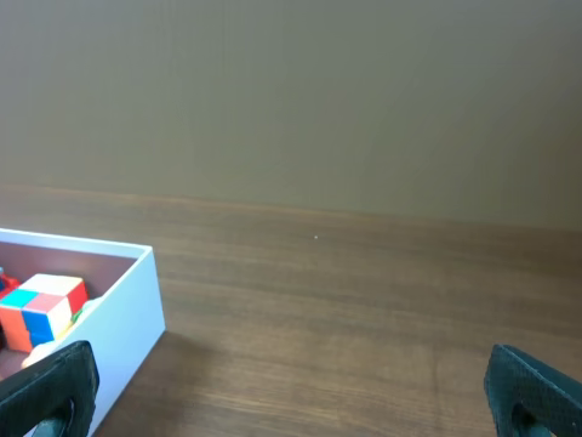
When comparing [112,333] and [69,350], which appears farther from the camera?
[112,333]

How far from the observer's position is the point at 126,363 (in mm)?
314

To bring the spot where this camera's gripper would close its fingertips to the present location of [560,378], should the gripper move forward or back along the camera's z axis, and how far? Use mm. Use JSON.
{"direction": "back", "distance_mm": 21}

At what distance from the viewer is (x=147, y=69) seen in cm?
59.6

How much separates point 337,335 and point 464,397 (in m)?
0.118

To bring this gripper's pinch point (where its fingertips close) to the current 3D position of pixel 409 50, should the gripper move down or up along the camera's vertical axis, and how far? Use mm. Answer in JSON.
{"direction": "up", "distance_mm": 260}

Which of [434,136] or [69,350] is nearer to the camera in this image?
[69,350]

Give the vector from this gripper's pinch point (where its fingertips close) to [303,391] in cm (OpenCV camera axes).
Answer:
(1.0, 10.4, 22.1)

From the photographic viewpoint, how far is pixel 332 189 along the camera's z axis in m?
0.624

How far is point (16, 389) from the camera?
6.9 centimetres

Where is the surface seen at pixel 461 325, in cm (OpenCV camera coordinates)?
(17.0, 10.7, 39.1)

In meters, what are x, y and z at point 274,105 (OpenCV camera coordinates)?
(-0.024, -0.169, 0.585)

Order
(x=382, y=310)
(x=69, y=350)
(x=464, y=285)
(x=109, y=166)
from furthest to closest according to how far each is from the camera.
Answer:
(x=109, y=166)
(x=464, y=285)
(x=382, y=310)
(x=69, y=350)

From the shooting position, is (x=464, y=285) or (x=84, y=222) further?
(x=84, y=222)

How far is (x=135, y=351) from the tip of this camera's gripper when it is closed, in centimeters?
27.4

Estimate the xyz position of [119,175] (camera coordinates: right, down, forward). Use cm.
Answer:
(-29.6, -7.4, 68.1)

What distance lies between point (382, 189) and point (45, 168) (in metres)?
0.589

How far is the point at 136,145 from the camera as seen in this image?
2.135 feet

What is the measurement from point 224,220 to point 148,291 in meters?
0.268

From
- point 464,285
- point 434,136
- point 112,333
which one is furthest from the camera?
point 434,136

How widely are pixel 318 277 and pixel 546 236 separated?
0.360 meters

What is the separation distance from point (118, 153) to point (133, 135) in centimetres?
4.7

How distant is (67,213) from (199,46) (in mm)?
324

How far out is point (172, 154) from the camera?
0.647 m

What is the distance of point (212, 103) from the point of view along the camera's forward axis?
60.1cm

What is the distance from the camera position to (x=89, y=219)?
592mm

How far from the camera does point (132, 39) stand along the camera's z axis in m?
0.580
